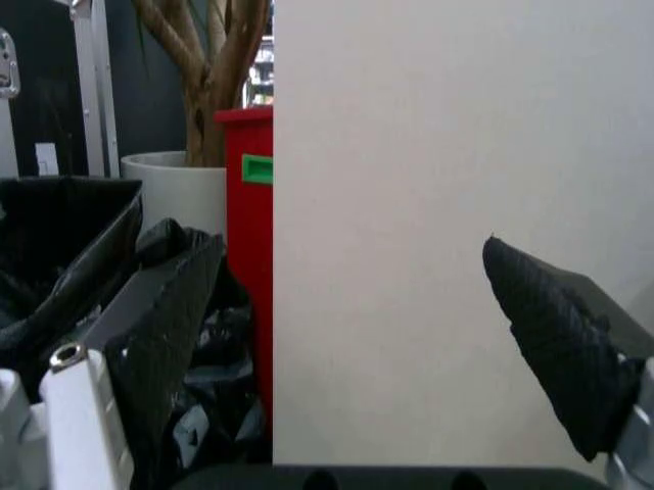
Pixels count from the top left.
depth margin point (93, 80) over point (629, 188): 29.7 centimetres.
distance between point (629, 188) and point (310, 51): 38.3 centimetres.
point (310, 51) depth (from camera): 42.7 centimetres.
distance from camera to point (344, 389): 49.4 centimetres.
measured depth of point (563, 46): 34.9 centimetres.
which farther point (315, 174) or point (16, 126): Point (16, 126).
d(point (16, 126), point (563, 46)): 80.1 centimetres.
